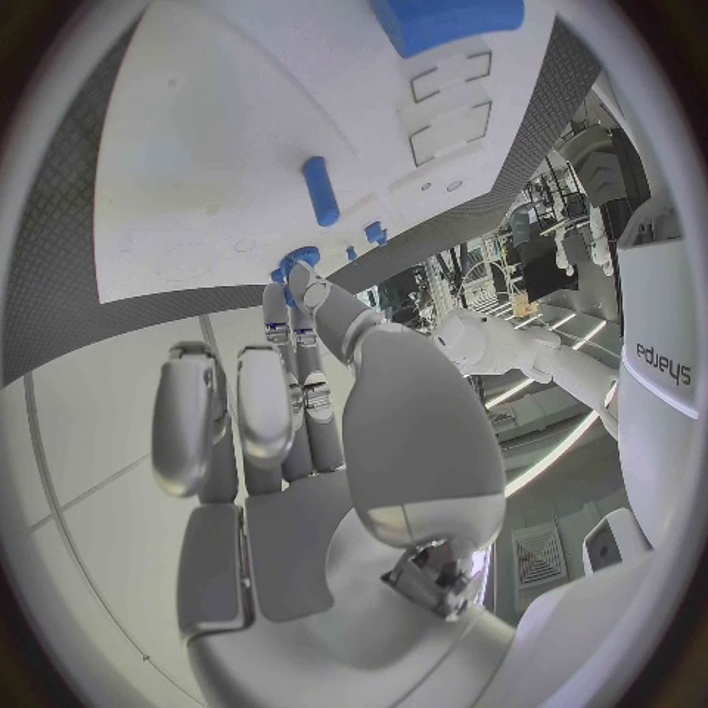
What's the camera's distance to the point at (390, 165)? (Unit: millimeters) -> 152 mm.
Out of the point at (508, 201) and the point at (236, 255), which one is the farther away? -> The point at (508, 201).
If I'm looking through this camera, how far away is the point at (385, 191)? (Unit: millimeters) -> 190 mm.
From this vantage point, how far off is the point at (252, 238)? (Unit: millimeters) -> 189 mm.
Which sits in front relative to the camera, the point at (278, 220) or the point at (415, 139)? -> The point at (415, 139).
